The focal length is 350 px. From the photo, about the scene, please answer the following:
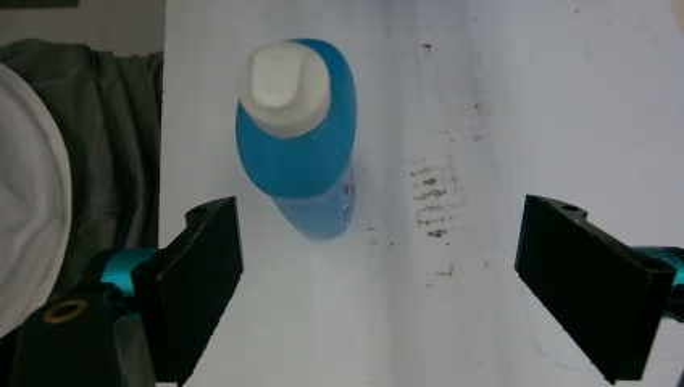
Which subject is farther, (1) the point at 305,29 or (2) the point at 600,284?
(1) the point at 305,29

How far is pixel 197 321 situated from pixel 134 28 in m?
1.35

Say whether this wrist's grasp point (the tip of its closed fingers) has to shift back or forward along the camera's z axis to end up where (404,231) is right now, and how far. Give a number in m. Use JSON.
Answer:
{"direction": "forward", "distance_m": 0.185}

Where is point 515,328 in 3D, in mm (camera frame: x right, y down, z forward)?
(139, 108, 279)

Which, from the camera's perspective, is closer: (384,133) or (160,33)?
(384,133)

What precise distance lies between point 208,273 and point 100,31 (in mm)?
1394

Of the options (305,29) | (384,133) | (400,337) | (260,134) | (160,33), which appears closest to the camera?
(260,134)

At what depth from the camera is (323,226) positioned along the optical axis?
0.24m

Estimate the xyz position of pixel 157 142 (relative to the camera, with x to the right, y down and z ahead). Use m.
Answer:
(-0.196, -0.053, 0.371)

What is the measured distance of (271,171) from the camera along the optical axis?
142 mm

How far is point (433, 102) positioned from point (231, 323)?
0.26 metres

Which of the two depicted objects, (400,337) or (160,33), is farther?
(160,33)

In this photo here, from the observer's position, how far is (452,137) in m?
0.32

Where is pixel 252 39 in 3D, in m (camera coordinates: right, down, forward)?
(-0.088, -0.151, 0.344)

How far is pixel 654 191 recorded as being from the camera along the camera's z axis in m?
0.30

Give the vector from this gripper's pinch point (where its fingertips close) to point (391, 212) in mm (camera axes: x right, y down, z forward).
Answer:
(34, 10, 189)

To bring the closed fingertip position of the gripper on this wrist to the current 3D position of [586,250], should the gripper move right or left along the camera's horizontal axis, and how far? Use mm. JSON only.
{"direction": "right", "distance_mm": 45}

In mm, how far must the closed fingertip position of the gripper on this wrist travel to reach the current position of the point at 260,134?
55

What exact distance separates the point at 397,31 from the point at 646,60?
238 mm

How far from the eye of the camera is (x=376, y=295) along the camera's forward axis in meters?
0.29

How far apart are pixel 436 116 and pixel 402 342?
0.20m

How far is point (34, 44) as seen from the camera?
35.2cm

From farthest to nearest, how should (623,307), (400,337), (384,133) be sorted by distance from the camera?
1. (384,133)
2. (400,337)
3. (623,307)

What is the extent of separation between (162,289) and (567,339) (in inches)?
12.42

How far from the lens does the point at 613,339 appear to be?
0.231 ft

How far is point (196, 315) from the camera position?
0.07 m

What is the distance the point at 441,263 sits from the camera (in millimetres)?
291
